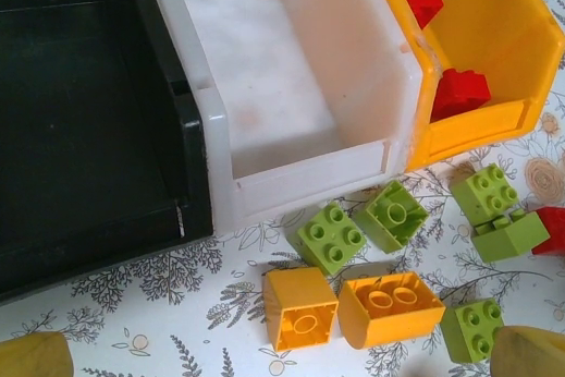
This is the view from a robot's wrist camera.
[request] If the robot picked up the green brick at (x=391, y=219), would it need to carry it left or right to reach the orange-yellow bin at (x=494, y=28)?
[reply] right
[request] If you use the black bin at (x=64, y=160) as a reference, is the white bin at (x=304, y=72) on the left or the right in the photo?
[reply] right
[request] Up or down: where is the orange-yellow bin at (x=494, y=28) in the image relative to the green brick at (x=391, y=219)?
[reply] up
